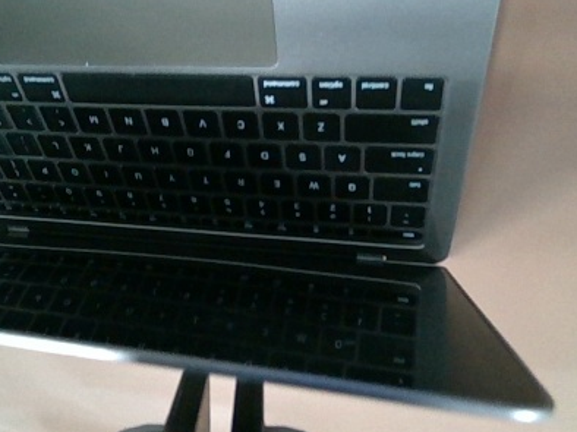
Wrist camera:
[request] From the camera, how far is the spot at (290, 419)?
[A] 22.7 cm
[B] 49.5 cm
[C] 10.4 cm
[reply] [B] 49.5 cm
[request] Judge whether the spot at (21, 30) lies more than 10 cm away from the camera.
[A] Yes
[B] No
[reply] [A] Yes
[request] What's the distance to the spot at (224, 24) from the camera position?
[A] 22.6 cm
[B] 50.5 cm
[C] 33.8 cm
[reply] [A] 22.6 cm
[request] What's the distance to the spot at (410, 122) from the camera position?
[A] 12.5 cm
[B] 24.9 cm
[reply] [B] 24.9 cm
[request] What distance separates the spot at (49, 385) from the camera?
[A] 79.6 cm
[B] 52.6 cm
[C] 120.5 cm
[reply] [B] 52.6 cm
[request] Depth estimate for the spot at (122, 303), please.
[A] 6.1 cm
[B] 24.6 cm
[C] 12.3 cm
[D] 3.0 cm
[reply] [B] 24.6 cm
